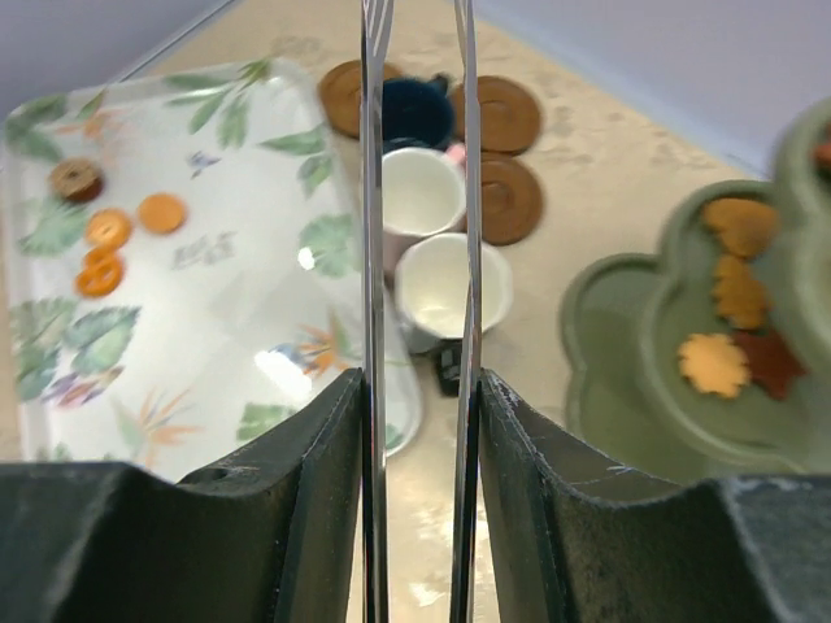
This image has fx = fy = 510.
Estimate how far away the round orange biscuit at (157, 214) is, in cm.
47.8
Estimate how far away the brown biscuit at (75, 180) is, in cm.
46.4
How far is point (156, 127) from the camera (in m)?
0.522
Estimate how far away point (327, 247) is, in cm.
49.0
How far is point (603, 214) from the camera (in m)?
0.543
